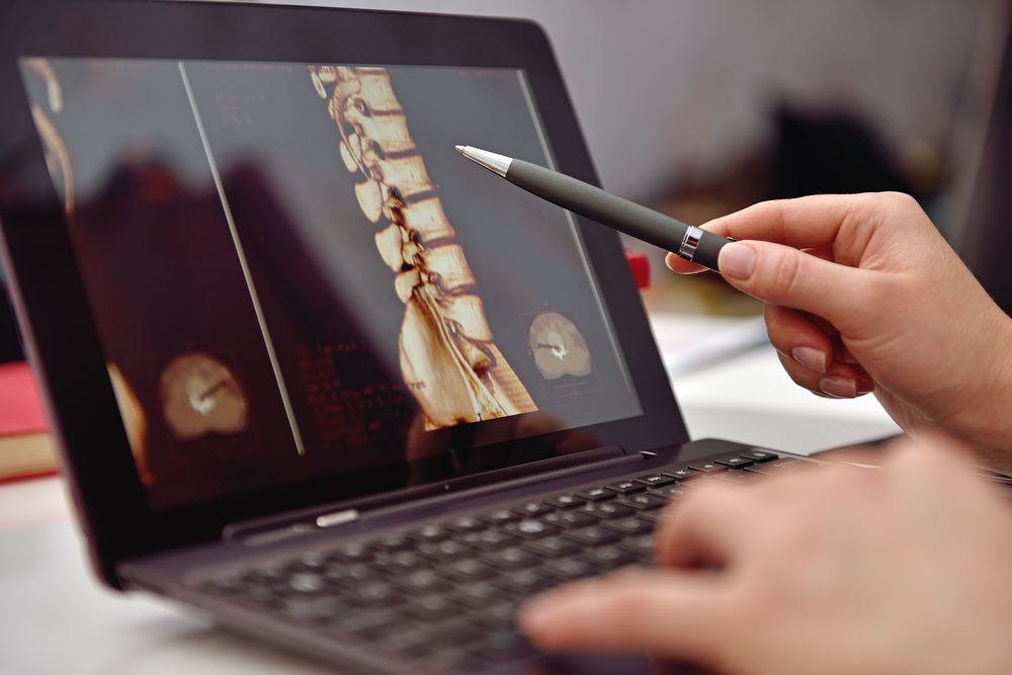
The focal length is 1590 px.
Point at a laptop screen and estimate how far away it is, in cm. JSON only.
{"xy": [319, 265], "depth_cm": 54.8}
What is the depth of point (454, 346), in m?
0.57
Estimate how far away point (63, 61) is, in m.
0.52
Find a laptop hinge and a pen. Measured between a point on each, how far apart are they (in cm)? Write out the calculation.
Laptop hinge: pixel (416, 494), depth ~ 53.4 cm
Pen: pixel (603, 206), depth ~ 59.4 cm
Gap in the image plane ~ 12.1 cm
Depth gap = 59.4 - 53.4 = 6.0 cm
Total distance = sqrt(gap in the image plane**2 + depth gap**2) = sqrt(12.1**2 + 6.0**2) = 13.5 cm
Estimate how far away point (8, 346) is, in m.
0.74
